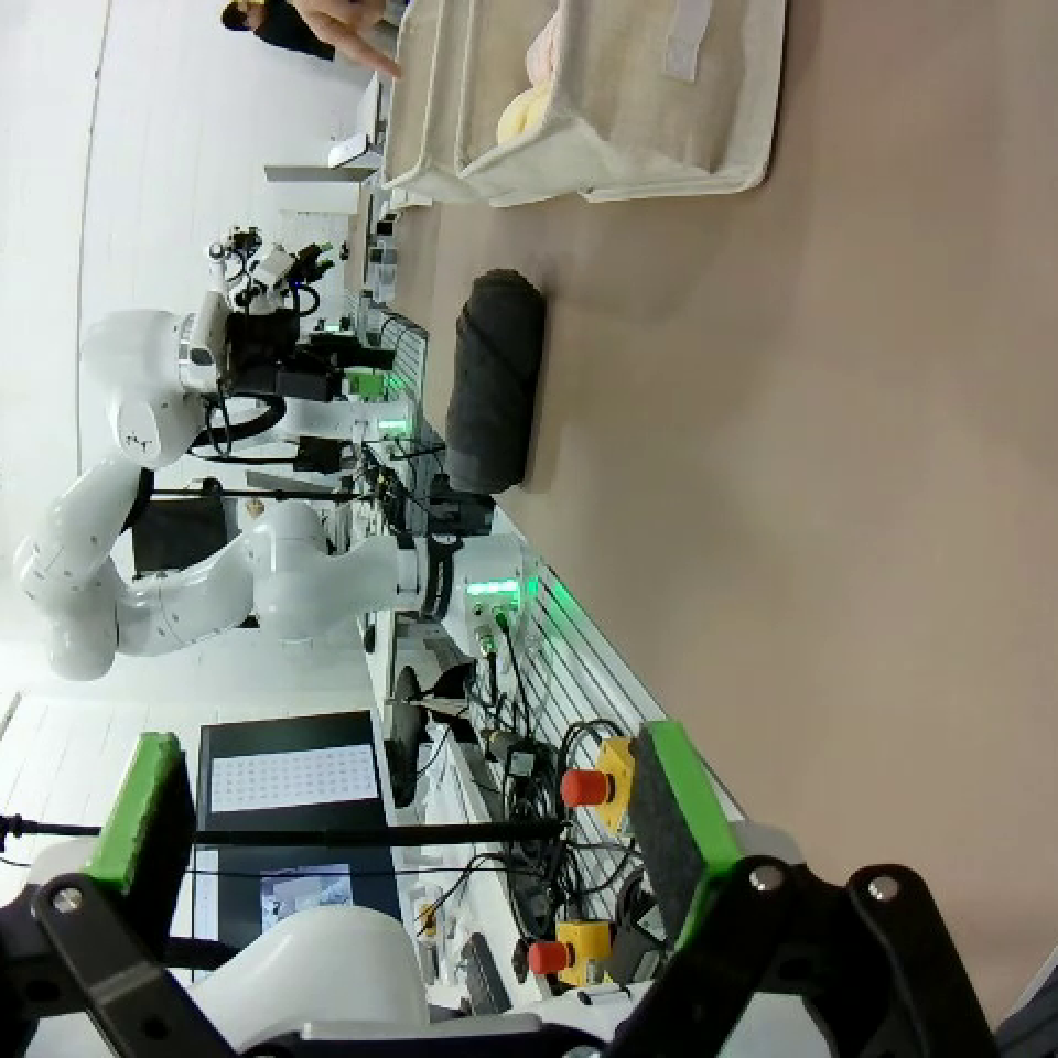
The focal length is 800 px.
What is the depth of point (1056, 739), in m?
0.204
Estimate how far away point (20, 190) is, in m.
4.134
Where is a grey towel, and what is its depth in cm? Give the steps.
Pixel: (497, 408)
Opposite edges: (483, 493), (508, 270)
Size in the image = √((508 - 483)² + (493 - 270)²) = 224 px
Actual size ≈ 21.4 cm
Depth = focal length · actual size / size in the image = 800 · 21.4 / 224 = 76.4 cm
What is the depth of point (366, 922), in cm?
45.8
